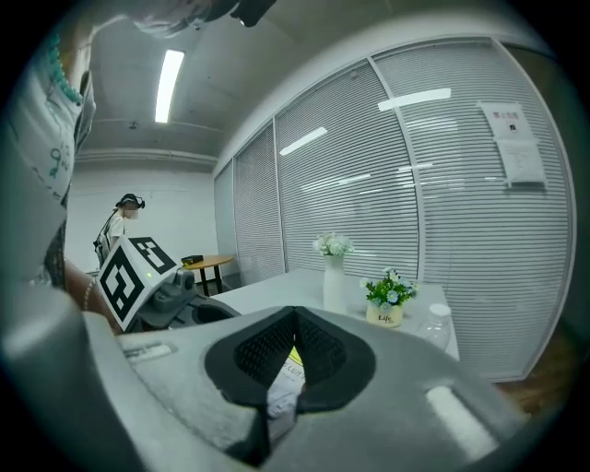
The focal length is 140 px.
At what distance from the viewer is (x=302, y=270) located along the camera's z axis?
3.781 ft

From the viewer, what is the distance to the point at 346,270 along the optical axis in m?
0.953

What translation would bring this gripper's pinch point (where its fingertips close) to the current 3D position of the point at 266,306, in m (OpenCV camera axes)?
(-0.124, 0.265, 0.479)

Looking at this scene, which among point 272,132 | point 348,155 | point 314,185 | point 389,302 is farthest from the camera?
point 272,132

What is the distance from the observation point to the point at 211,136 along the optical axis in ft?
8.021

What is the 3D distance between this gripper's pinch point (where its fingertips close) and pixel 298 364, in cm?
30.0

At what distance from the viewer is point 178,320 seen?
101mm

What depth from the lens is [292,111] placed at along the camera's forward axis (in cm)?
115.6

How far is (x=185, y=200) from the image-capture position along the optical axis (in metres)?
2.564

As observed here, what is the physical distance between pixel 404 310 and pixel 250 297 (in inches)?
28.22

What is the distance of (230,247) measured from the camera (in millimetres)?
2376

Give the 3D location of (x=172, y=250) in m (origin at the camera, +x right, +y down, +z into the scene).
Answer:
(-2.590, 0.288, 2.361)

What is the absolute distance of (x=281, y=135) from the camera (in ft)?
4.211

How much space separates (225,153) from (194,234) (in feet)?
6.019

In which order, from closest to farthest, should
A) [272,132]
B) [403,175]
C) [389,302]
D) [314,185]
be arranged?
[389,302]
[403,175]
[314,185]
[272,132]

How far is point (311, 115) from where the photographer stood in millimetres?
1017

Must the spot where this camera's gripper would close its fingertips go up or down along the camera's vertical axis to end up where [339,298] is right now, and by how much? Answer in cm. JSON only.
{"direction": "down", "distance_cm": 17.2}

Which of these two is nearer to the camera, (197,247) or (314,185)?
(314,185)

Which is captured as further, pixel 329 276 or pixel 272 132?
pixel 272 132

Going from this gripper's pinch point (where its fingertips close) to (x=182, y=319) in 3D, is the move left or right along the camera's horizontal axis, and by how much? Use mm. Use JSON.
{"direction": "left", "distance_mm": 108}

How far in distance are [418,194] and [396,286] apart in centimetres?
57.2

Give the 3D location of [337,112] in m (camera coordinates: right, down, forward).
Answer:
(0.332, -0.976, 0.856)

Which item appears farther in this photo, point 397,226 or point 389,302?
point 397,226

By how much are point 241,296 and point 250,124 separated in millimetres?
2255

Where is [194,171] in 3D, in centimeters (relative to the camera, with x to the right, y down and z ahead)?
(-237.6, -152.8, 268.2)

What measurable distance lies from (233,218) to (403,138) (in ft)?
7.552

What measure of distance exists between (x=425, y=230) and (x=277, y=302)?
85.2cm
